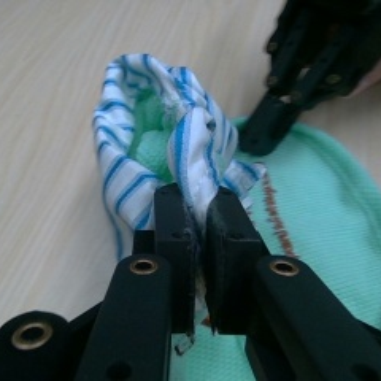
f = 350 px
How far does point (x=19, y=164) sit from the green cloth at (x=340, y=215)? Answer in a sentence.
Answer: Measured point to point, the green cloth at (x=340, y=215) and point (x=19, y=164) are 234 millimeters apart.
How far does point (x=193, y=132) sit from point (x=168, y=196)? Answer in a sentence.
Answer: Measured point to point, point (x=168, y=196) and point (x=193, y=132) are 19 millimeters apart.
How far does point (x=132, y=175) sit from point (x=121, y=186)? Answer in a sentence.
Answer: Measured point to point, point (x=121, y=186) and point (x=132, y=175) are 6 millimeters apart.
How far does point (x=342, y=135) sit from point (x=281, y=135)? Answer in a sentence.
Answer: Measured point to point, point (x=281, y=135) and point (x=342, y=135) are 57 millimeters apart.
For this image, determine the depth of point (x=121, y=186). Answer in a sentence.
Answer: The camera sees point (x=121, y=186) at a depth of 112 millimeters.
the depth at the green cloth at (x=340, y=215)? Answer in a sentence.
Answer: The image puts the green cloth at (x=340, y=215) at a depth of 219 millimeters.
